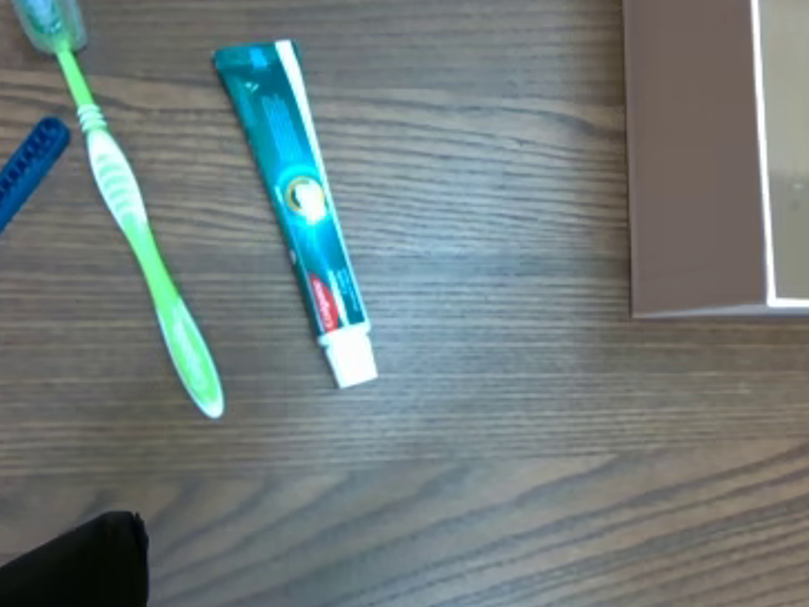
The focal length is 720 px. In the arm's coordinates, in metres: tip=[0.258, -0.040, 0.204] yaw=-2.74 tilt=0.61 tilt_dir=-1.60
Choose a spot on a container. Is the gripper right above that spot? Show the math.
Container: at (692, 136)
Going straight down, the gripper lands at: (359, 419)
Gap right in the image ≈ 0.118 m
Gap up in the image ≈ 0.111 m
Image right, in the arm's axes = (cos(yaw), sin(yaw)) = (cos(-2.74), sin(-2.74)) = (-0.920, -0.391)
Image up, in the arm's axes = (-sin(yaw), cos(yaw)) = (0.391, -0.920)
Move = gap right × image right + gap up × image up = 0.118 × (-0.920, -0.391) + 0.111 × (0.391, -0.920) = (-0.065, -0.148) m
Target = tip + move = (0.258, -0.040) + (-0.065, -0.148) = (0.193, -0.188) m
Distance to move = √((-0.065)² + (-0.148)²) = 0.162 m
Lined up (within 0.02 m)? 0.162 ≥ 0.02, so no
